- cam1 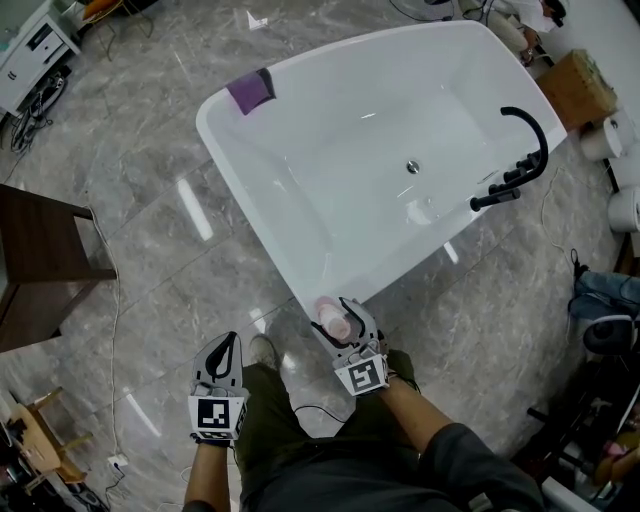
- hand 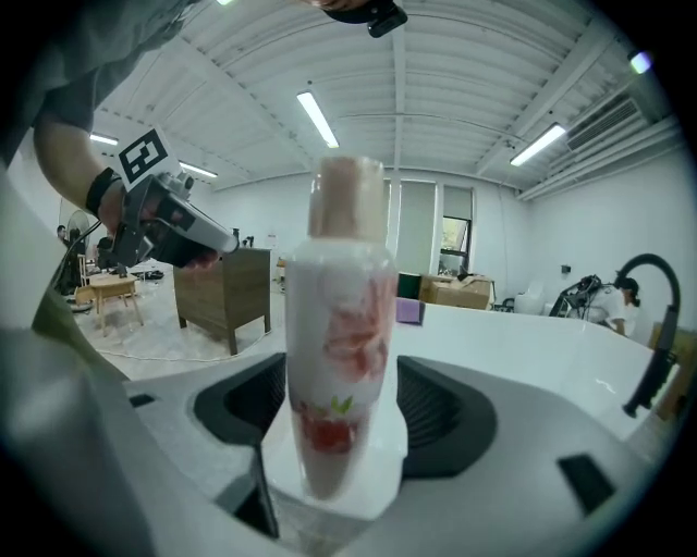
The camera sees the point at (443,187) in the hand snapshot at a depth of 2.76 m.
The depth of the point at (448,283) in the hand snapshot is 2.26 m.
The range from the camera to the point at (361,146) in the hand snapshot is 2.43 m.
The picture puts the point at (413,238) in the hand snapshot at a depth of 3.08 m.
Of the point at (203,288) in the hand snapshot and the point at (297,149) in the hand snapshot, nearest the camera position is the point at (203,288) in the hand snapshot.
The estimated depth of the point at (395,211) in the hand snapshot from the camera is 3.04 m.
